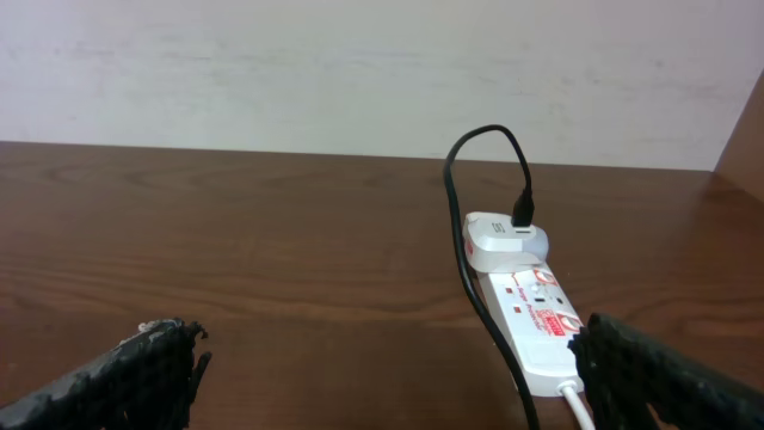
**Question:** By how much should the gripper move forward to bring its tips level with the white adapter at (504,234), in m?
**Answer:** 0.227 m

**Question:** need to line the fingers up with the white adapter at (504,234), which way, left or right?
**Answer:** Right

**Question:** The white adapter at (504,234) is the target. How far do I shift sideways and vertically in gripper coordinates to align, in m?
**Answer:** 0.108 m right, 0.085 m down

